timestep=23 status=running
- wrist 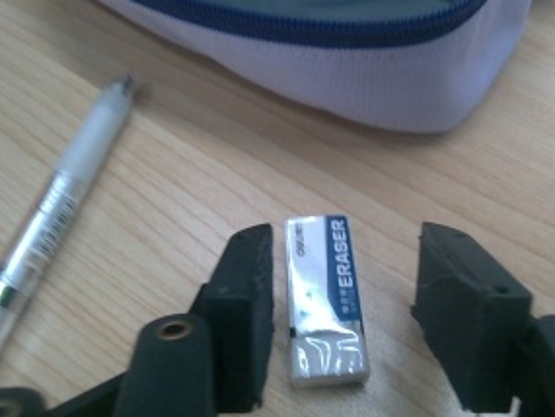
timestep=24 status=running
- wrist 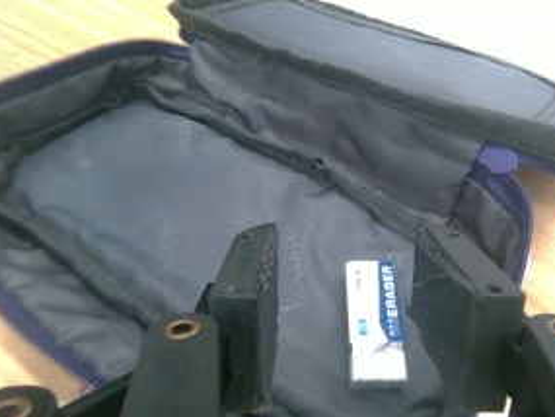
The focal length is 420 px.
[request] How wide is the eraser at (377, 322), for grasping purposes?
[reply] That'd be about 1.7 cm.
